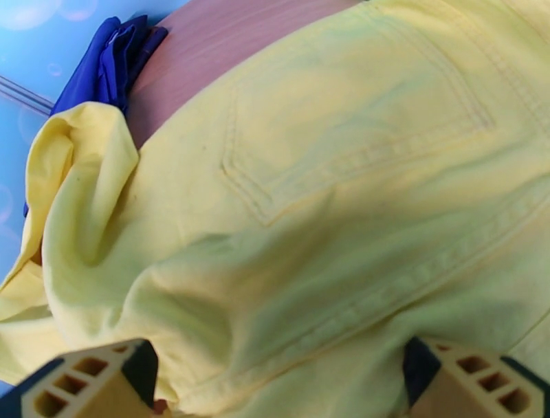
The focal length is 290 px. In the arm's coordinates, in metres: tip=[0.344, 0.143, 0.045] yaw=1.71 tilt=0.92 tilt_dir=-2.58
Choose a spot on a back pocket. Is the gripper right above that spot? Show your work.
Back pocket: at (354, 96)
Going straight down, the gripper lands at: (301, 354)
Error right in the image ≈ 0.028 m
Error up in the image ≈ 0.118 m
Image right, in the arm's axes = (cos(yaw), sin(yaw)) = (cos(1.71), sin(1.71)) = (-0.139, 0.990)
Image up, in the arm's axes = (-sin(yaw), cos(yaw)) = (-0.990, -0.139)
Move = error right × image right + error up × image up = 0.028 × (-0.139, 0.990) + 0.118 × (-0.990, -0.139) = (-0.121, 0.011) m
New position = tip + move = (0.344, 0.143) + (-0.121, 0.011) = (0.223, 0.154) m
Distance to move = √((-0.121)² + 0.011²) = 0.121 m
Lined up (within 0.02 m)? 0.121 ≥ 0.02, so no
